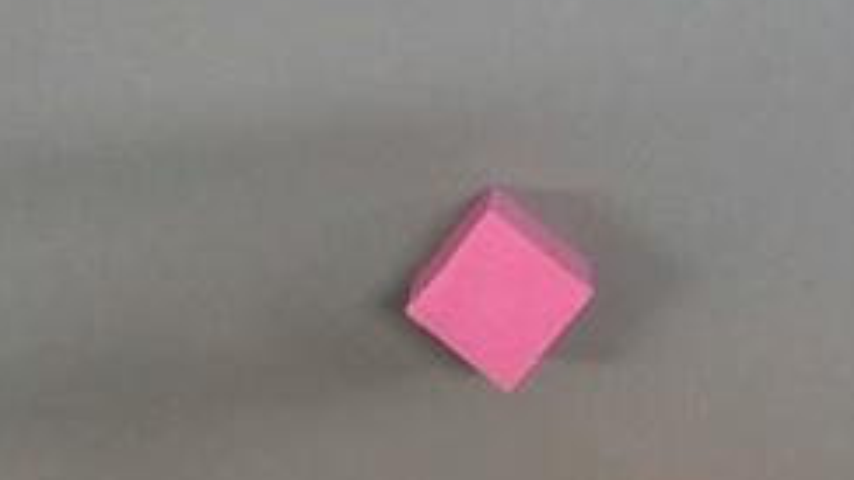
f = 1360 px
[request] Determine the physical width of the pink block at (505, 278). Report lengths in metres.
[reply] Something like 0.063m.
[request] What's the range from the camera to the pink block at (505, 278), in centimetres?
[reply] 59.0cm, roughly.
